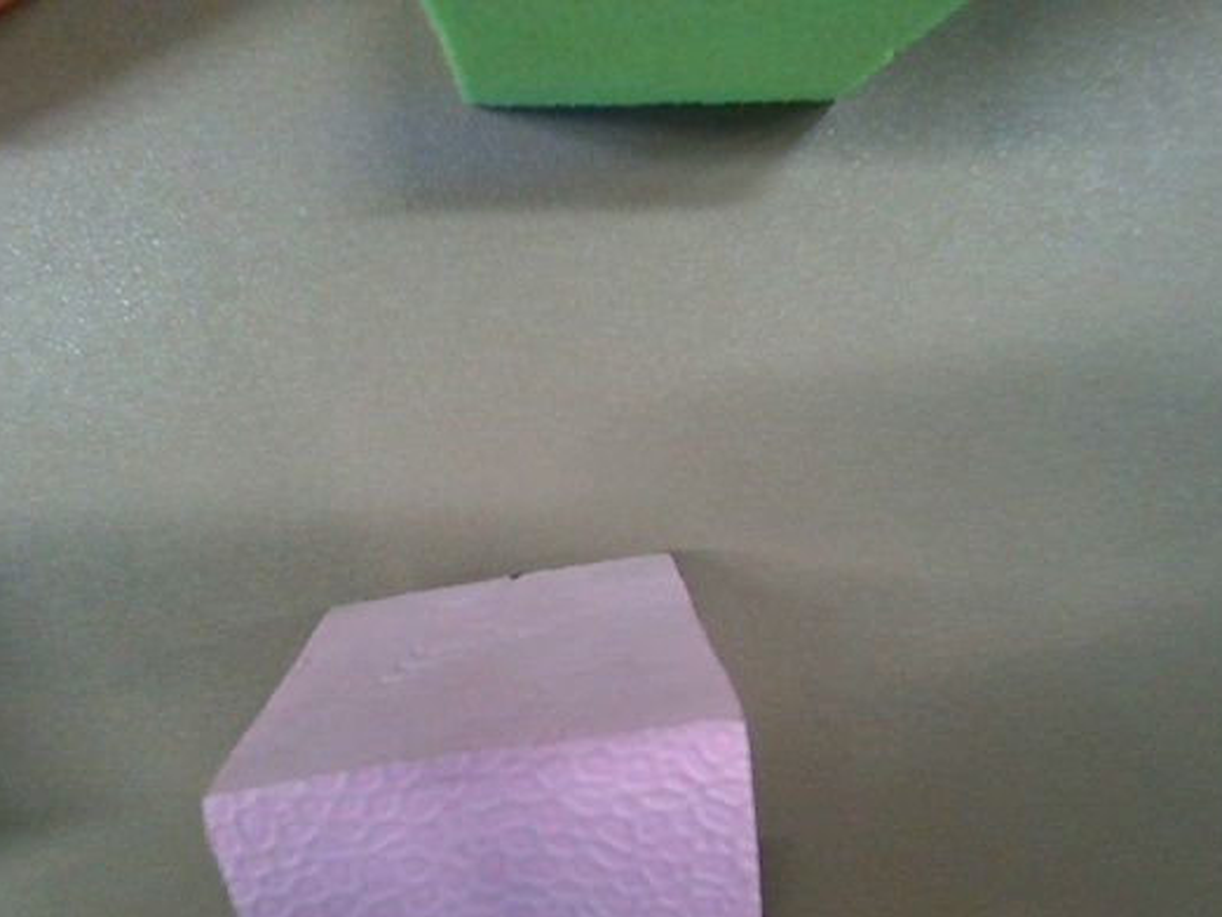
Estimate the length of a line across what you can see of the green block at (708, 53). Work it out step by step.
Actual size ≈ 6.0 cm
Endpoints: (442, 53), (899, 53)
Apparent size = 899 - 442 = 457 px
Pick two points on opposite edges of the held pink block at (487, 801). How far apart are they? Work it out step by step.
Actual size ≈ 5.8 cm
Endpoints: (209, 843), (750, 763)
Apparent size = √((750 - 209)² + (843 - 763)²) = 547 px
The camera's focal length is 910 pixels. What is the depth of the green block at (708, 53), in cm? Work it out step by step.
Depth = focal length × actual size / apparent size = 910 × 6.0 / 457 = 11.9 cm
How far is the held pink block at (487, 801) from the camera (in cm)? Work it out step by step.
Depth = focal length × actual size / apparent size = 910 × 5.8 / 547 = 9.6 cm
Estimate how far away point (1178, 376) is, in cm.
15.7
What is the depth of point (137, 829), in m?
0.172
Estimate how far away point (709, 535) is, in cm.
16.2
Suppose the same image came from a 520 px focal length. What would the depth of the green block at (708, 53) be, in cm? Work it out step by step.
Depth = focal length × actual size / apparent size = 520 × 6.0 / 457 = 6.8 cm
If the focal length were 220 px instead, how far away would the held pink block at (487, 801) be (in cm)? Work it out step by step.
Depth = focal length × actual size / apparent size = 220 × 5.8 / 547 = 2.3 cm
